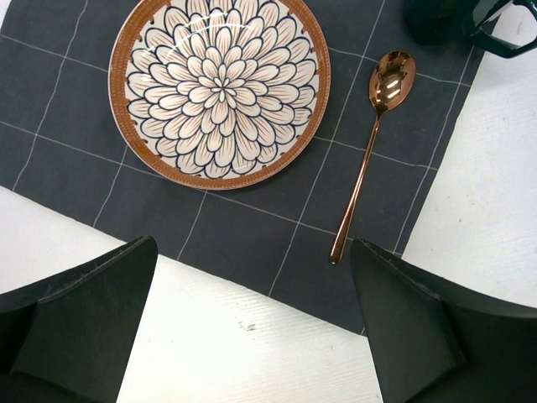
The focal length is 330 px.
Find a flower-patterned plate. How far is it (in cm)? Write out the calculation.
Position in the image: (219, 83)
Edge pixels: (110, 94), (328, 94)
Size in the image = 328 - 110 = 218 px
Actual size ≈ 20.2 cm
Depth = focal length · actual size / size in the image = 330 · 20.2 / 218 = 30.6 cm
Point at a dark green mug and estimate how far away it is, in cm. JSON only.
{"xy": [435, 21], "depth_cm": 27.4}
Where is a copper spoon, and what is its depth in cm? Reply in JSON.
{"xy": [394, 75], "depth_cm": 29.8}
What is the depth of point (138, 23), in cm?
30.7
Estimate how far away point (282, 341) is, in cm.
33.0
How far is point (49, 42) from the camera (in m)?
0.34
